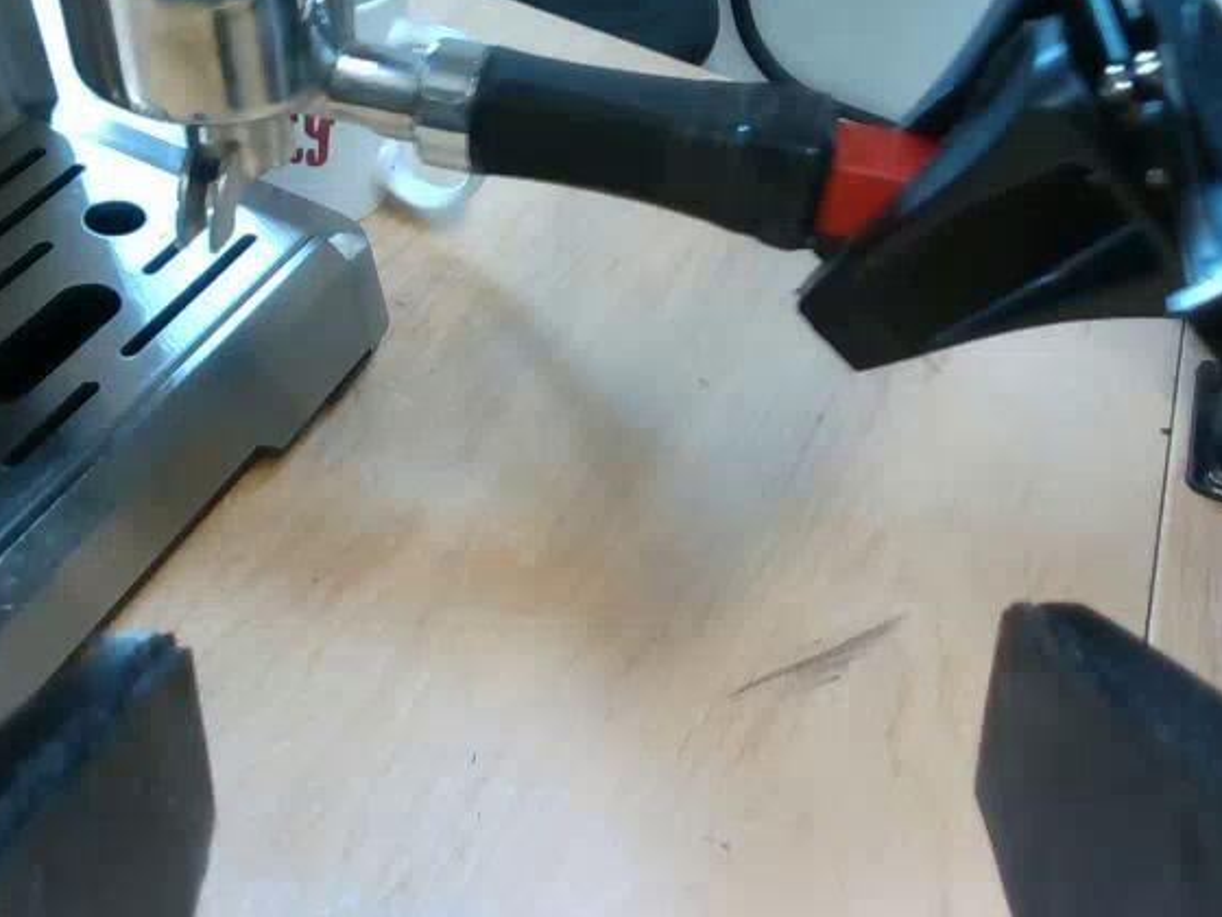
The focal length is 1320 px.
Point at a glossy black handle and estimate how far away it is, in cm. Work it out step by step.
Pixel: (732, 153)
Edge pixels: (476, 89), (825, 176)
Size in pixels = √((825 - 476)² + (176 - 89)²) = 360 px
Physical size ≈ 7.4 cm
Distance = focal length · physical size / size in pixels = 1320 · 7.4 / 360 = 27.1 cm
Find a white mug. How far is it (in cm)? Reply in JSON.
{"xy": [343, 169], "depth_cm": 49.9}
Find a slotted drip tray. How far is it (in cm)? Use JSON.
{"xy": [57, 380], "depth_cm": 36.3}
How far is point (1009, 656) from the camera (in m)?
0.112
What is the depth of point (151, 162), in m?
0.439
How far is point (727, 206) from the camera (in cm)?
26.8
